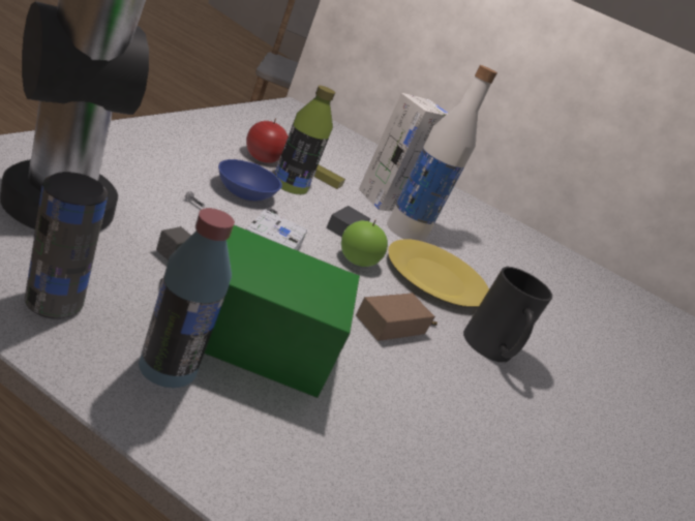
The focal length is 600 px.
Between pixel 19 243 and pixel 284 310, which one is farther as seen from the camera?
pixel 19 243

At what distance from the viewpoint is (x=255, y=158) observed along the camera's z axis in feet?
3.491

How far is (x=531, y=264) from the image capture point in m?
1.166

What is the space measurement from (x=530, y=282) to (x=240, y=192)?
1.430 feet

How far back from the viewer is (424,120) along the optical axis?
1.018 m

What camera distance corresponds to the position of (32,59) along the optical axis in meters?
0.587

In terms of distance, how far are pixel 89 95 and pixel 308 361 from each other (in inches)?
13.88

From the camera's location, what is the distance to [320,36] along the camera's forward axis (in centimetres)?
142.5

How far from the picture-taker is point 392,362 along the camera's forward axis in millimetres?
712

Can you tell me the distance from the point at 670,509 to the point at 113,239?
0.711 m

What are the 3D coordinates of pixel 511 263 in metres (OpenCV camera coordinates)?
(0.307, 0.005, 1.130)

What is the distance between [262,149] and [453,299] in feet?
1.384

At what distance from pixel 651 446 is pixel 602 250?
0.612 meters

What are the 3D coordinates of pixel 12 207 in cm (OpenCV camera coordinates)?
(-36.9, -5.9, 64.7)

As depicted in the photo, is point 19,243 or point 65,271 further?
point 19,243

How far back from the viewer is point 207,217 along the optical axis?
48.0 cm

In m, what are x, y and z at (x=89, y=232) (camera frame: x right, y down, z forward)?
(-0.227, -0.025, 0.518)

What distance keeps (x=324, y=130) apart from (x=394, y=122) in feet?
0.543

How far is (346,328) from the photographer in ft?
1.876

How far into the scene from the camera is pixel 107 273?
0.642m
